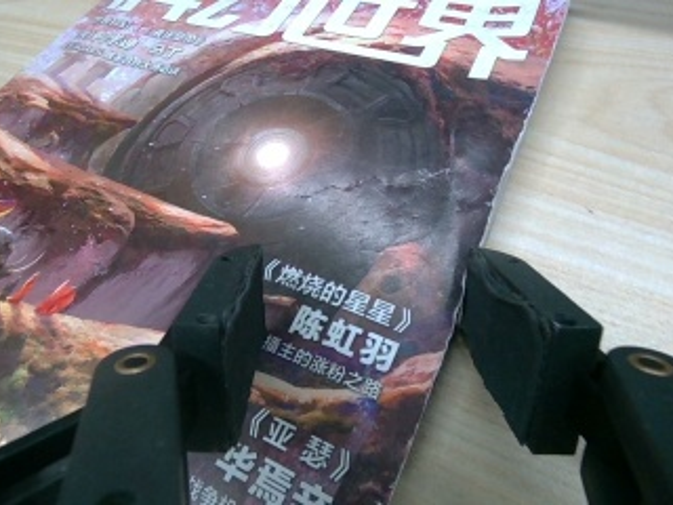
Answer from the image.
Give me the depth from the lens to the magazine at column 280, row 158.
0.126 meters.
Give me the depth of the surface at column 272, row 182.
0.120 meters.
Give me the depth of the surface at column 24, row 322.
0.101 meters.
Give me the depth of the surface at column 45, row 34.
0.199 meters.
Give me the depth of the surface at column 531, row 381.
0.069 meters.
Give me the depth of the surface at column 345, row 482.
0.078 meters.
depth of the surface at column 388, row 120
0.127 meters.
